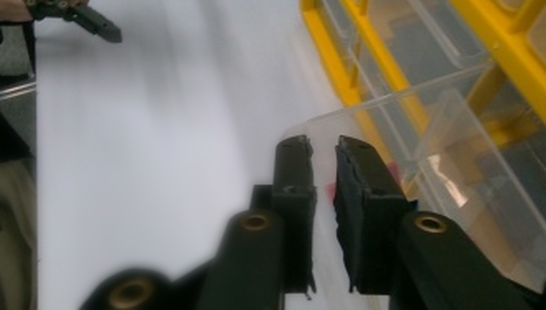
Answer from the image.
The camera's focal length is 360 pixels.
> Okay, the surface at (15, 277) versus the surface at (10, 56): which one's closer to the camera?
Closer: the surface at (15, 277)
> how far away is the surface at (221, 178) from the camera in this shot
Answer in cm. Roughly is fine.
That's 36cm.
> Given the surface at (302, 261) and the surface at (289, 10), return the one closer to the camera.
The surface at (302, 261), I think.
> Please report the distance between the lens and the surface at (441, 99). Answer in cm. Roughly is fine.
The surface at (441, 99) sits about 16cm away.
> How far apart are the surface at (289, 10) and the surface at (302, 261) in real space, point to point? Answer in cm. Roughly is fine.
Just about 43cm.
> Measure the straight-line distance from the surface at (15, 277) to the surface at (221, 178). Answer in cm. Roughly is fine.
Straight line: 24cm.
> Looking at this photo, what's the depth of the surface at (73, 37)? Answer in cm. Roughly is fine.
That's 46cm.
